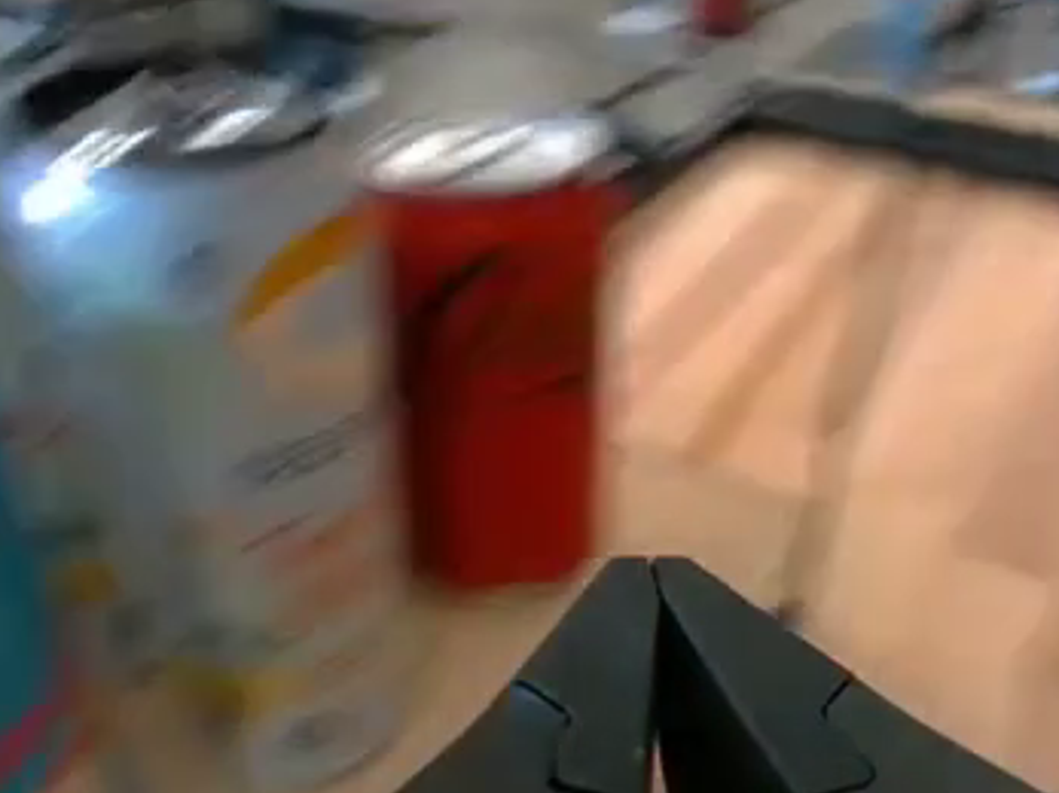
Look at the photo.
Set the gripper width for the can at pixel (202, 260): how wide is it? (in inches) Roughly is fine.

My estimate is 2 inches.

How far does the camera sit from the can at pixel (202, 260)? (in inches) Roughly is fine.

I'd say 6 inches.

